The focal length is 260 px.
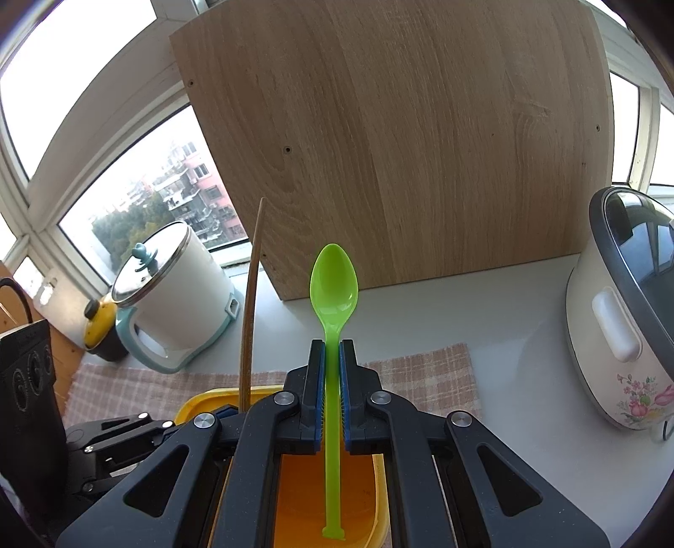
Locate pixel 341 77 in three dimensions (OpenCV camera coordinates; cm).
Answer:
(0.8, -19.4, 19.3)

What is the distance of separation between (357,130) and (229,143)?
139 millimetres

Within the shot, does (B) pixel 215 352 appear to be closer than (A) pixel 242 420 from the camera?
No

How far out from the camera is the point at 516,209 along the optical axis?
0.839ft

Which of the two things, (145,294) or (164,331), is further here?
(164,331)

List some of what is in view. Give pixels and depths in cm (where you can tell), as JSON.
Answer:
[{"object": "pale grey countertop", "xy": [485, 312], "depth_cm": 28.1}, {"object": "floral white rice cooker", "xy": [624, 337]}, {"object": "upright wooden board", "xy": [421, 148], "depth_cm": 23.1}, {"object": "green spoon", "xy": [334, 290], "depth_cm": 13.1}, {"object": "pink checked cloth mat", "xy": [425, 370], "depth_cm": 25.7}, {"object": "white-and-teal lidded kettle", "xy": [177, 295], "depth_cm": 29.8}]

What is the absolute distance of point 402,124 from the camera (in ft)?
0.716

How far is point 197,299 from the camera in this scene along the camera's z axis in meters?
0.326

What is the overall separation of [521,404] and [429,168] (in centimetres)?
27.0

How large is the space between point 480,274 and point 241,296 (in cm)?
37.8

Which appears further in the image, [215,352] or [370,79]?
[215,352]

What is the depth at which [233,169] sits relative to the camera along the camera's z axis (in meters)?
0.263

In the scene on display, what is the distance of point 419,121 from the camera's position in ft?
0.698

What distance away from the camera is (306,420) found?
0.237 ft

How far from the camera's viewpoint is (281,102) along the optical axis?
0.696 ft

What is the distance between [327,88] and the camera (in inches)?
7.92

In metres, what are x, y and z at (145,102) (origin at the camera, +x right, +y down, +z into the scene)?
(-0.253, -0.241, 0.218)

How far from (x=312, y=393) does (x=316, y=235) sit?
0.815 ft
